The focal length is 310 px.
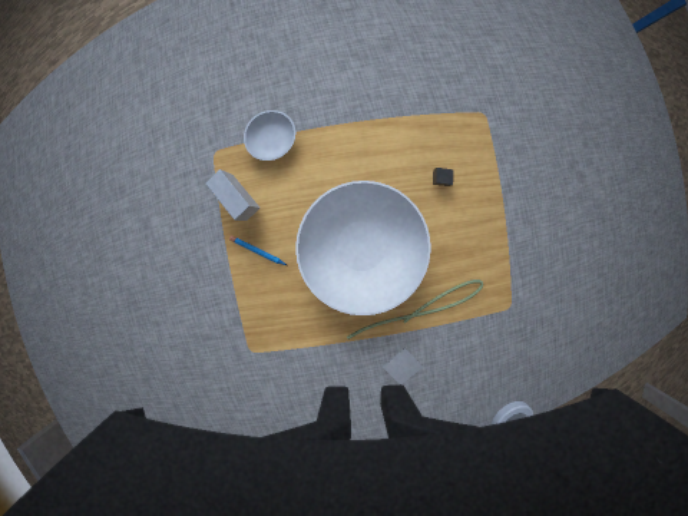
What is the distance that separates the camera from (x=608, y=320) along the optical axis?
18.26 inches

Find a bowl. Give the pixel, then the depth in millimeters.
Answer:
(363,248), 440 millimeters

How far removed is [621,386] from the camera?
1.296 m

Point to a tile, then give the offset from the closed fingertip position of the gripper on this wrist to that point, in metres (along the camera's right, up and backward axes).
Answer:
[402,366], offset (0.086, -0.122, -0.358)

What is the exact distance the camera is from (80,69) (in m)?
0.397

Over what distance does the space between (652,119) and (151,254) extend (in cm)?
113.5

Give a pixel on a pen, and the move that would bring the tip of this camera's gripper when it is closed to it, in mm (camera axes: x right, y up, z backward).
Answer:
(257,250), offset (-135, 62, -332)

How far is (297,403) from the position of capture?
0.473 m

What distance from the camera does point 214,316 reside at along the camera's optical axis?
17.92 inches

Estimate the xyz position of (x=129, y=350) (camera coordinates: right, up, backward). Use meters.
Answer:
(-0.408, -0.177, -0.463)

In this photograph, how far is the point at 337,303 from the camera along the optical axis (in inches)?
16.05

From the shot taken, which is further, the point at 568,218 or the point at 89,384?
the point at 89,384

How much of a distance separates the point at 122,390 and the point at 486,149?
0.821 m

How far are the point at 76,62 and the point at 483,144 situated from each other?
86.5 centimetres

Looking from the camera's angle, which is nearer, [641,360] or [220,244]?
[220,244]

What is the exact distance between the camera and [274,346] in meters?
0.461

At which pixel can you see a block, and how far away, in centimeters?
(443,177), 41.4 centimeters

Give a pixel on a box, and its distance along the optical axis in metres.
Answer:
(232, 195), 0.380 metres

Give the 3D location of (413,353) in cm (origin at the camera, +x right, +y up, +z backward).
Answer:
(11.2, -15.2, -46.4)

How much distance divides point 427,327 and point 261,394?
0.299m

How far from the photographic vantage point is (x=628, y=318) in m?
0.465
